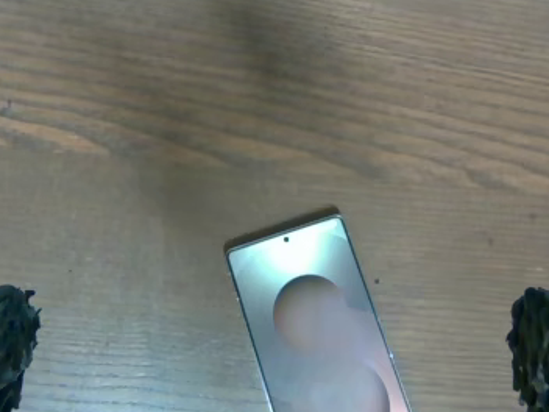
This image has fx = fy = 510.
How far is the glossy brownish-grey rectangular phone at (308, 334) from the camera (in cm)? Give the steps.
True span ~ 7.3 cm
Edge pixels: (256, 351), (375, 313)
Span in pixels = sqrt((375 - 256)**2 + (351 - 313)**2) = 125 px
Depth = focal length * true span / span in pixels = 510 * 7.3 / 125 = 29.8 cm
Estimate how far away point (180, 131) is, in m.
0.326
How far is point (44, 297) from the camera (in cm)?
28.5
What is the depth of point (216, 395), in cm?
28.4
